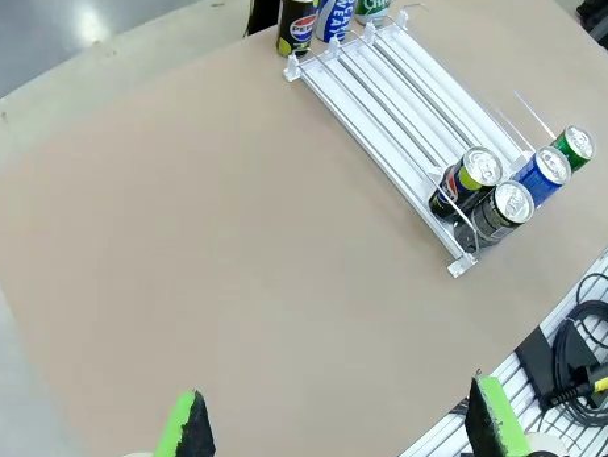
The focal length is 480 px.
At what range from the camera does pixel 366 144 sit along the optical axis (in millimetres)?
645

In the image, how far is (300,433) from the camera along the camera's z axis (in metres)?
0.49

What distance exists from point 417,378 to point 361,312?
0.10m

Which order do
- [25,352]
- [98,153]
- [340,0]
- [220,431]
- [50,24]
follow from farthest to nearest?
1. [50,24]
2. [25,352]
3. [340,0]
4. [98,153]
5. [220,431]

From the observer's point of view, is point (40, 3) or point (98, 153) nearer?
point (98, 153)

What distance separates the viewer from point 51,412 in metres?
1.20

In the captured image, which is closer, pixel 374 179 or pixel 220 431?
pixel 220 431

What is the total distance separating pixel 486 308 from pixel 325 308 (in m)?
0.21

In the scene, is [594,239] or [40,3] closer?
[594,239]

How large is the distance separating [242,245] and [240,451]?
24.1 cm

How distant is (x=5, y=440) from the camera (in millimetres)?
1134

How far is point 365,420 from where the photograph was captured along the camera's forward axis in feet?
1.67

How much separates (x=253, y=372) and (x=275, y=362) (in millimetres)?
28

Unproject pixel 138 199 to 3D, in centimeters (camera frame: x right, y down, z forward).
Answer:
(-20.7, -3.8, 57.6)

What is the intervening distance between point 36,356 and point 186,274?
209 millimetres

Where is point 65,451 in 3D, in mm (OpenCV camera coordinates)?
(-701, 637, 1160)

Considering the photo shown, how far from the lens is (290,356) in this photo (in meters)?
0.53

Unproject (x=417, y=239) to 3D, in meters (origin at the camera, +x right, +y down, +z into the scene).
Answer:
(0.148, 0.013, 0.608)

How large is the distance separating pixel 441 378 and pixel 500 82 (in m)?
0.51

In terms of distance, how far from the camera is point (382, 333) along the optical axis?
0.55m

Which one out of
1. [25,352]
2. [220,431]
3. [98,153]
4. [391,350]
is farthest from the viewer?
[25,352]

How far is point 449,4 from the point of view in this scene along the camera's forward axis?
815 millimetres

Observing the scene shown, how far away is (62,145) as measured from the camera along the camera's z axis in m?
0.59
